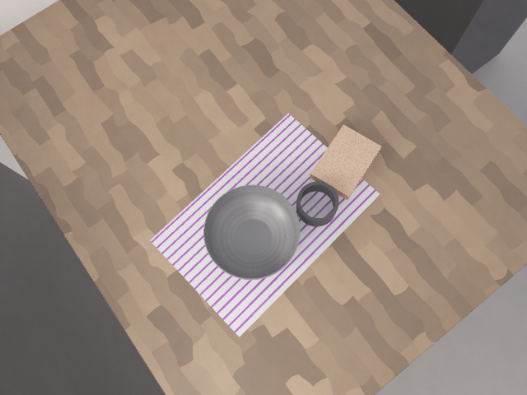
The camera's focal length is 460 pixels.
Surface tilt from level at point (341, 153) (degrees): 0°
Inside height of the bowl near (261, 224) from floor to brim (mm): 65 mm
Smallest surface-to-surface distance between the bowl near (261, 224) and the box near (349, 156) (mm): 93 mm
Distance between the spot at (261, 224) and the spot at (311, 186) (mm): 141 mm
